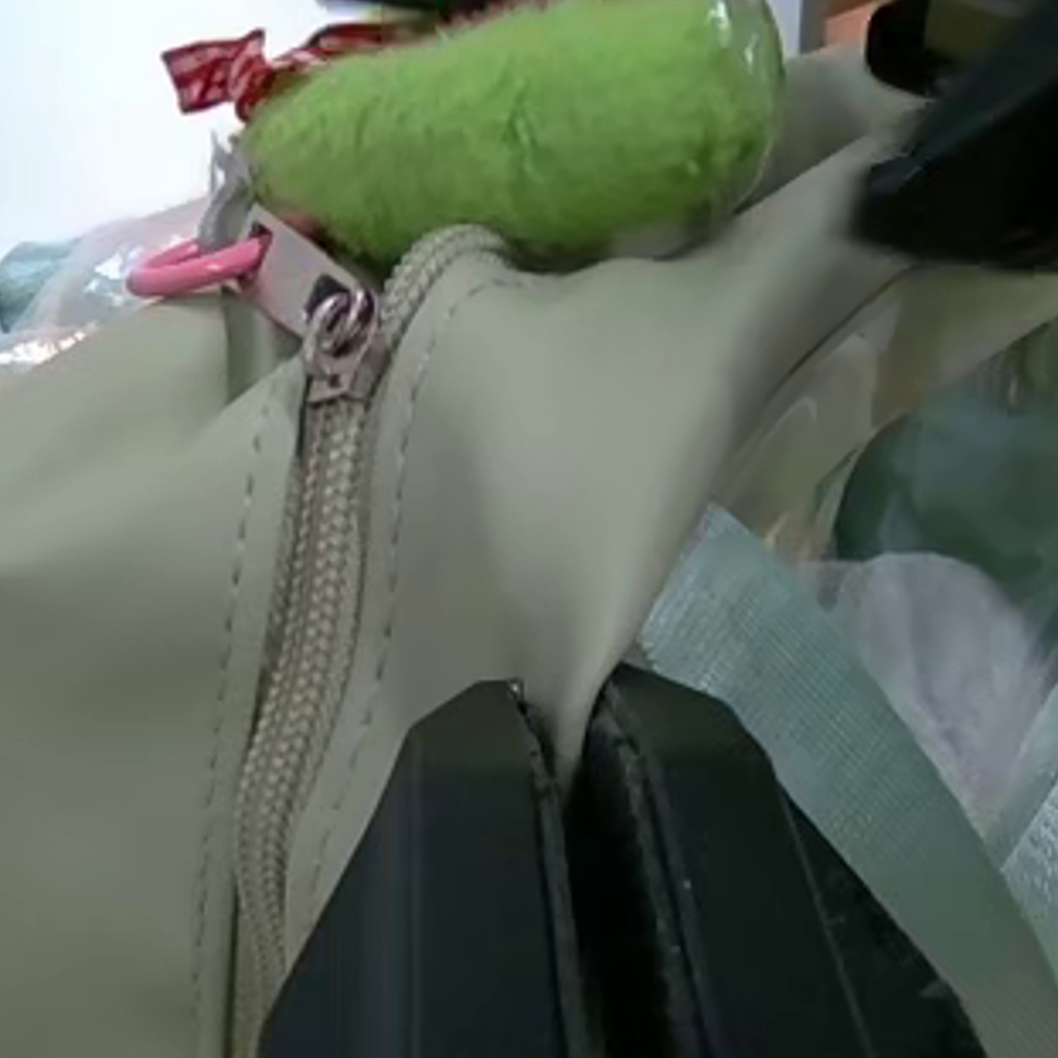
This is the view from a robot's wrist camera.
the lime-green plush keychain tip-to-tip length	5.3 cm
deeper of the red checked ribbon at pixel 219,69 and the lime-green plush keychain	the red checked ribbon
